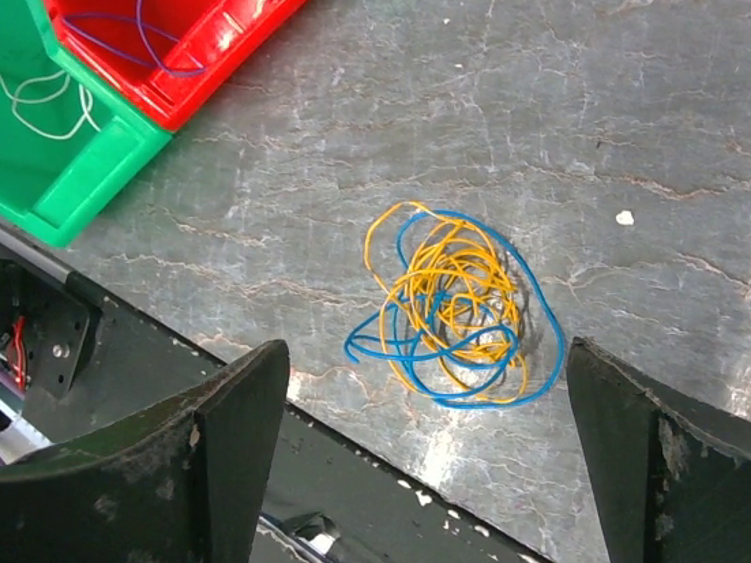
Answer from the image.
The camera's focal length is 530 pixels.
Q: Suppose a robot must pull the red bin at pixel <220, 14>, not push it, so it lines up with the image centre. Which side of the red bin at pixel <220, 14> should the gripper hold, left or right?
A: right
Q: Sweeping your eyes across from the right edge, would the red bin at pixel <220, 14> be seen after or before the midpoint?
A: after
